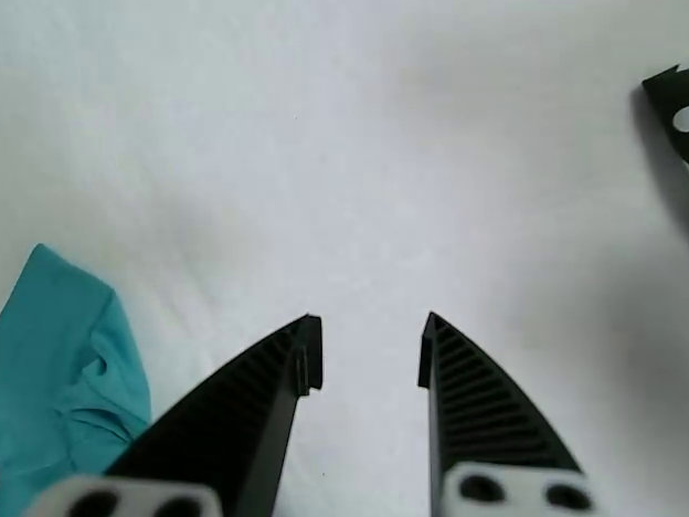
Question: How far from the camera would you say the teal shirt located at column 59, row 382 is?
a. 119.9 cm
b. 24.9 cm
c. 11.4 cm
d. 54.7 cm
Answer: b

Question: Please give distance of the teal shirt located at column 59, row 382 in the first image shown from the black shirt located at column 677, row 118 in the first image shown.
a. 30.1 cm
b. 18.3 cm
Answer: a

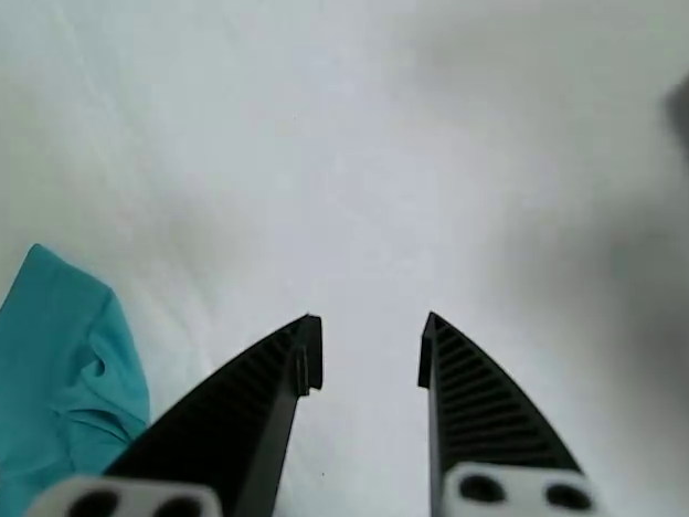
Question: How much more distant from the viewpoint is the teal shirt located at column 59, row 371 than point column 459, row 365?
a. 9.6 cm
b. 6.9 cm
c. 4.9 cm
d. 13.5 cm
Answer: d

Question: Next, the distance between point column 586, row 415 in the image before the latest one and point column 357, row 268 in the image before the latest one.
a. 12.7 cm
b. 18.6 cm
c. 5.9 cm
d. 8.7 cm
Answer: a

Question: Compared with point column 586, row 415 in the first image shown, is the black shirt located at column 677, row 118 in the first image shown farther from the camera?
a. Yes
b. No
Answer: b

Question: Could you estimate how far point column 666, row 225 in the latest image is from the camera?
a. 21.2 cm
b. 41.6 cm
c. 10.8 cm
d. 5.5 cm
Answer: a

